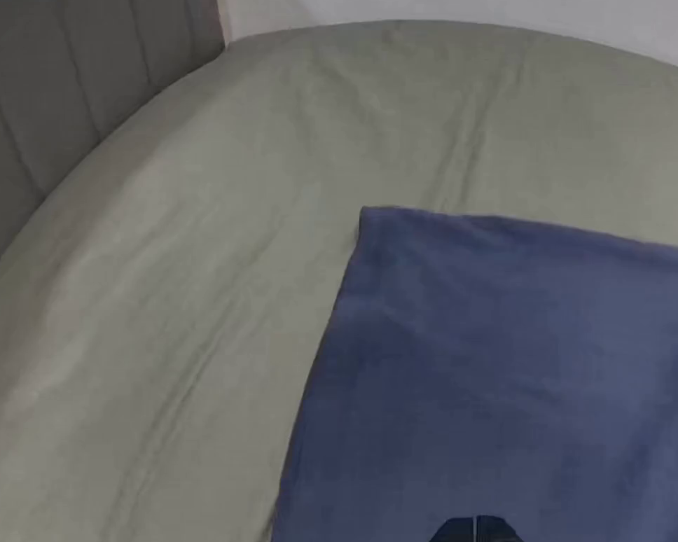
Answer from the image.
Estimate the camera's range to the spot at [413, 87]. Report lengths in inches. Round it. 19 in from the camera.
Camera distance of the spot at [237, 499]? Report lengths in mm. Somewhere near 169 mm.
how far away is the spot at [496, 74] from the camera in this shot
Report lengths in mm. Roughly 503 mm.
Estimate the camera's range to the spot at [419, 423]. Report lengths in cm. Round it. The spot at [419, 423] sits about 18 cm away.
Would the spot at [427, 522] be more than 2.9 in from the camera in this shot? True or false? True.
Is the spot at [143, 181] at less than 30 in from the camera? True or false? True.
